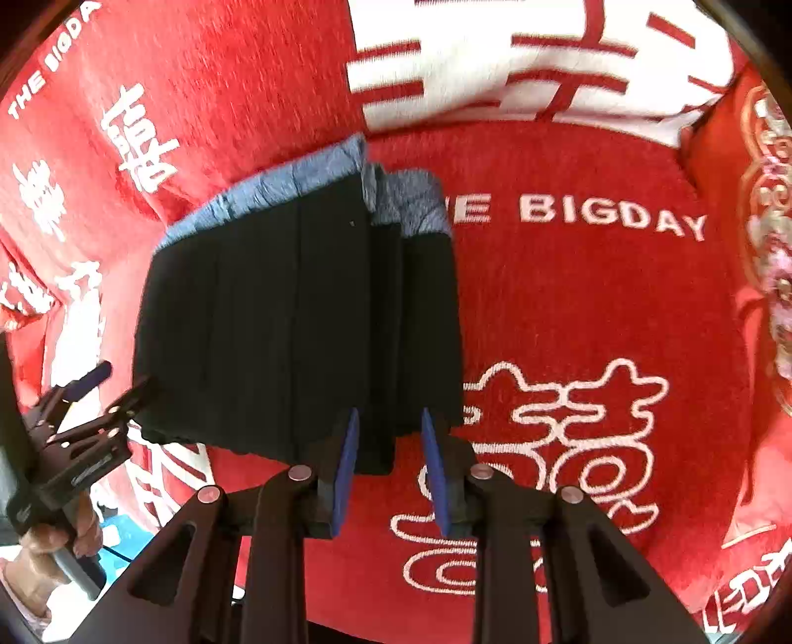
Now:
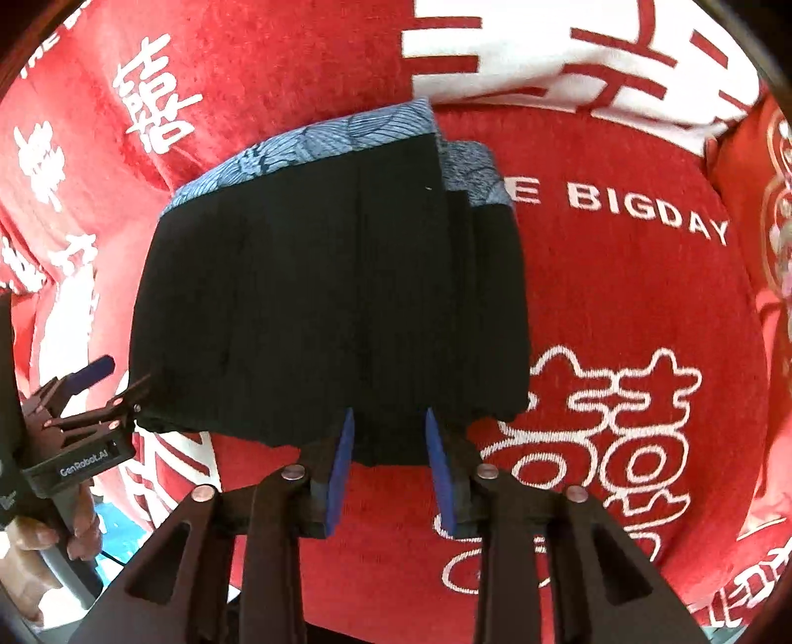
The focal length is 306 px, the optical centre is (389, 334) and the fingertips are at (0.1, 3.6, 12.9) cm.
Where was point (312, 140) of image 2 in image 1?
[267, 188]
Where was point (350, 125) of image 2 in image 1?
[295, 170]
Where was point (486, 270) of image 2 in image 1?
[421, 301]
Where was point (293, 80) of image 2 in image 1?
[256, 122]
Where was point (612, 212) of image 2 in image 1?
[567, 221]
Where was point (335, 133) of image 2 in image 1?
[283, 179]
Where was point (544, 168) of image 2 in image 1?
[497, 183]
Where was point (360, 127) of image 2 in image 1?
[302, 172]
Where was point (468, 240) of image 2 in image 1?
[395, 273]
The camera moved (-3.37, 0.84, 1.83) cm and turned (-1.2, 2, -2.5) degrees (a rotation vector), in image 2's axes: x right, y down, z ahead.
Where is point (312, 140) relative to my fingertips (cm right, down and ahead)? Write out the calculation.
Match in image 1: (267, 188)
Lens distortion: too large to triangulate
Depth by eye ≈ 13.7 cm
Right of the camera ≈ -4.1 cm
Down from the camera ≈ -10.4 cm
From the fingertips = (right, down, depth) − fingertips = (-4.1, -10.4, 13.7) − (0.1, 3.6, 12.9) = (-4.2, -14.0, 0.8) cm
Is that point where the fingertips would close? no
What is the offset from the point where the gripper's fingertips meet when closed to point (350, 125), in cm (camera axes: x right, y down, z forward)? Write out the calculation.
Match in image 1: (295, 170)
Lens distortion: too large to triangulate
Depth by eye ≈ 13.2 cm
Right of the camera ≈ -2.0 cm
Down from the camera ≈ -11.0 cm
From the fingertips = (right, down, depth) − fingertips = (-2.0, -11.0, 13.2) − (0.1, 3.6, 12.9) = (-2.1, -14.6, 0.3) cm
Is that point where the fingertips would close? no
